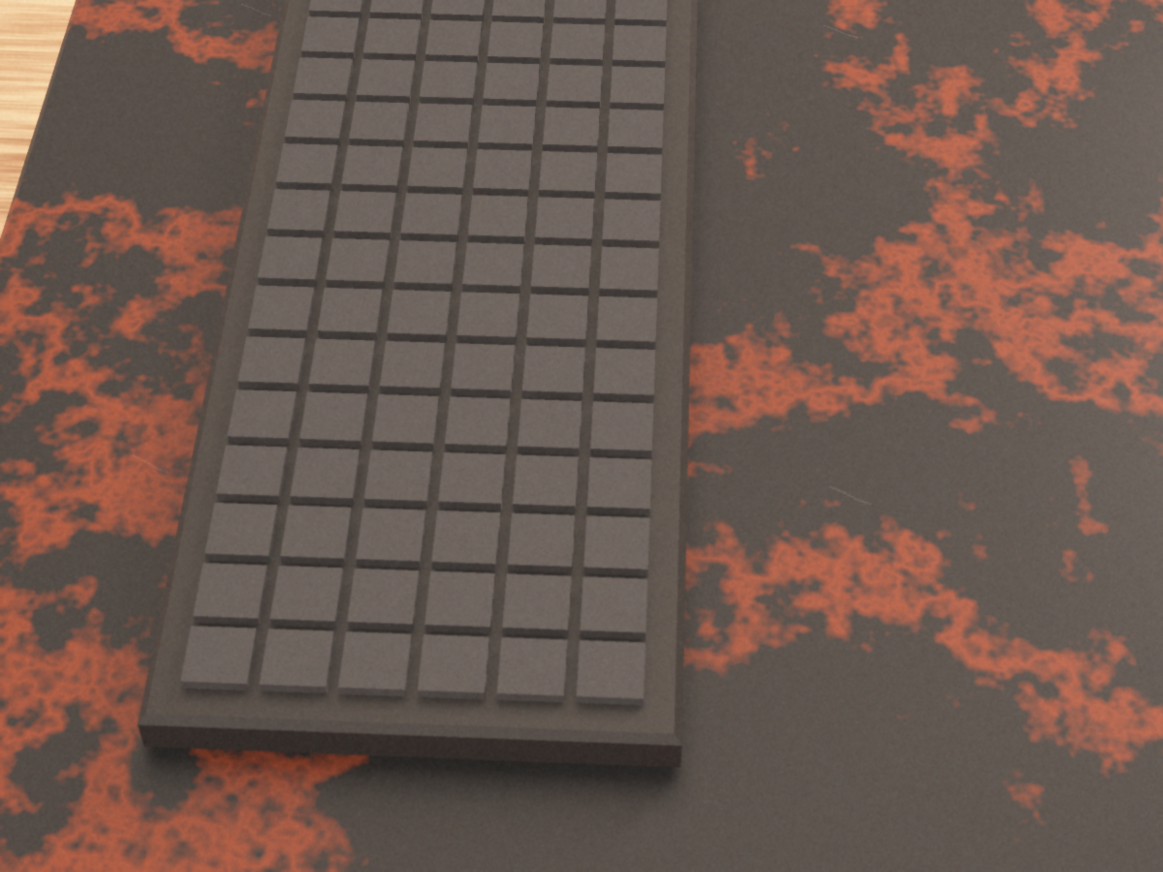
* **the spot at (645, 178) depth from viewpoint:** 0.638 m
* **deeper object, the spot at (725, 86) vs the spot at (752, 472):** The spot at (725, 86)
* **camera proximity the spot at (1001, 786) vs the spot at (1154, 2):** The spot at (1001, 786)
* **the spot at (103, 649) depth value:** 0.556 m
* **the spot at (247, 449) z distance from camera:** 0.575 m
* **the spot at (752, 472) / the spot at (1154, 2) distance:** 0.238 m
